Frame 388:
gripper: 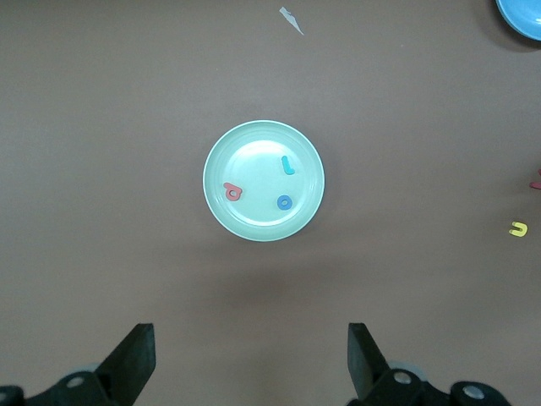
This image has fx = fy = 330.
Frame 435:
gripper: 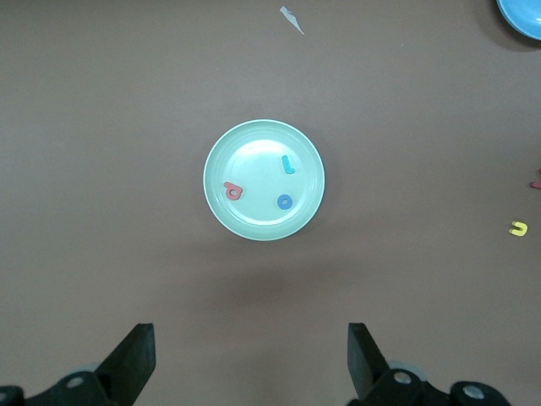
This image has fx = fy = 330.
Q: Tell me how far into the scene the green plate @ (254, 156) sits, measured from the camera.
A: It's about 21.5 inches away.
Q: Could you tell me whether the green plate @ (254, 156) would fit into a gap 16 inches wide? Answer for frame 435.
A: yes
